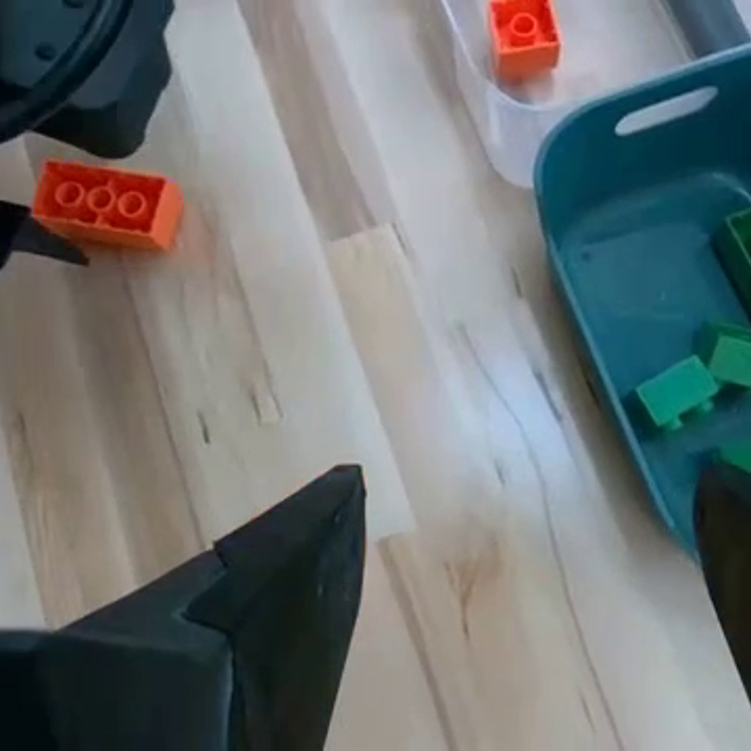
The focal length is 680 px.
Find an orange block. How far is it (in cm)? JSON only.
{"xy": [101, 205], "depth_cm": 33.8}
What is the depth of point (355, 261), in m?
0.345
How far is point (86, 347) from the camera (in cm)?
33.5
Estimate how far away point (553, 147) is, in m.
0.273
